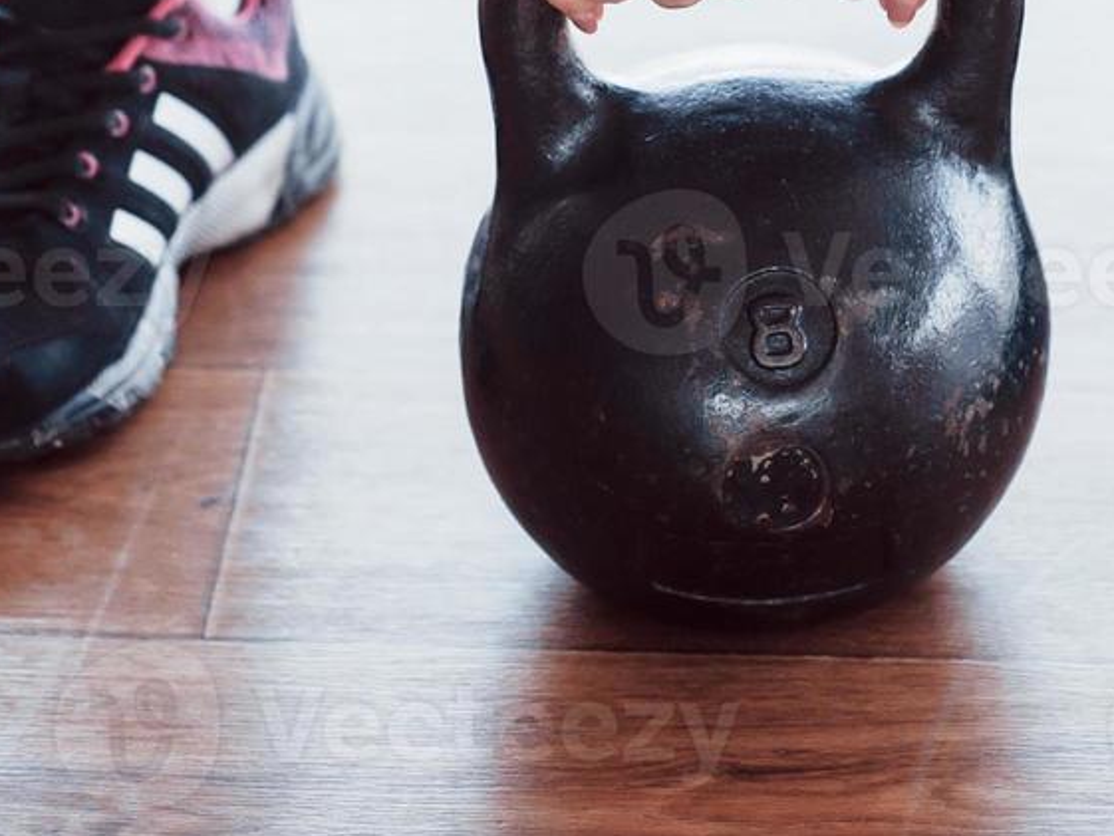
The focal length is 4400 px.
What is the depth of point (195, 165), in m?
1.417
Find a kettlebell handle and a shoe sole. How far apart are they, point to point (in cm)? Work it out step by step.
Kettlebell handle: pixel (582, 98), depth ~ 124.7 cm
Shoe sole: pixel (147, 350), depth ~ 137.6 cm
Offset across the image ~ 16.6 cm
Depth offset = 137.6 - 124.7 = 12.9 cm
Straight-line distance = sqrt(offset across the image**2 + depth offset**2) = sqrt(16.6**2 + 12.9**2) = 21.0 cm
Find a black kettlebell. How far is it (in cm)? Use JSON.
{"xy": [751, 310], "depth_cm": 120.8}
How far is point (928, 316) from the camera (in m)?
1.221
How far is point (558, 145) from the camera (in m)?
1.247
